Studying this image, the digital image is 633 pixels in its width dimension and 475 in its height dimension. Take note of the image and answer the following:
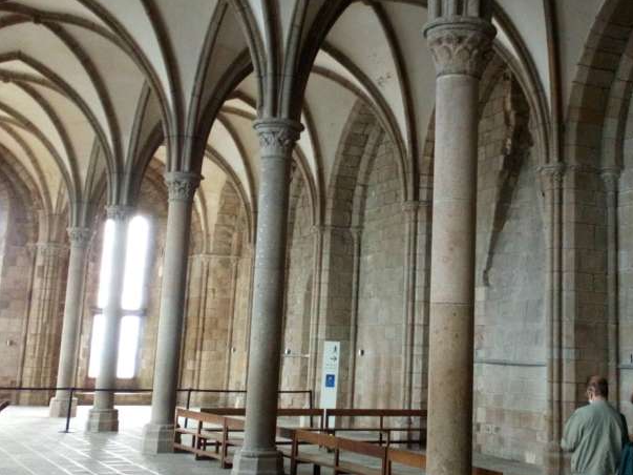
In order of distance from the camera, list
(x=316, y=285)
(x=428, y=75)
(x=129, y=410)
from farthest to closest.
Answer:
1. (x=129, y=410)
2. (x=316, y=285)
3. (x=428, y=75)

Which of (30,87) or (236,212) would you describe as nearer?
(30,87)

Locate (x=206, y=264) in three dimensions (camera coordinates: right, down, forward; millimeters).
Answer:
(-3464, 847, 28780)

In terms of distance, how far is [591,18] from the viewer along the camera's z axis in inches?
478

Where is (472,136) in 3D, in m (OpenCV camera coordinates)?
(1.35, -0.88, 7.52)

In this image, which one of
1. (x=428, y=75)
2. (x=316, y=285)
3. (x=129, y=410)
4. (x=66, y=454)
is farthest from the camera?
(x=129, y=410)

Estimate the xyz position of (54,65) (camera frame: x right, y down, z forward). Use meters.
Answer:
(-5.36, -3.55, 18.89)

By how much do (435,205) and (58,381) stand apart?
16471 millimetres

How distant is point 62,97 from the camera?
21492mm

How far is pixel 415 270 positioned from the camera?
1677 centimetres

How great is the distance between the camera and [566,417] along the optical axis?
39.0 ft

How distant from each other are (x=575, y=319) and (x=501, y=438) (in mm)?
3475

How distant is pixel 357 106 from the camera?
19113 millimetres

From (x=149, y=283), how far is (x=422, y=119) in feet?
48.7

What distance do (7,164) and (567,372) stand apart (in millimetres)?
20437

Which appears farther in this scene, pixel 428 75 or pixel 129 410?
pixel 129 410

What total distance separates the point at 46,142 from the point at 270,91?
13.9 m

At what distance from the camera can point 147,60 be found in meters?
15.1

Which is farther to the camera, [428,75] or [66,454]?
[428,75]

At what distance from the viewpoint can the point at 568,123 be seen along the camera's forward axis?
1253cm

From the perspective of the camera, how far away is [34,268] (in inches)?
1092

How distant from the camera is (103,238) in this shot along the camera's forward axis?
94.3 feet

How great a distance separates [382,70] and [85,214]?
9.70m
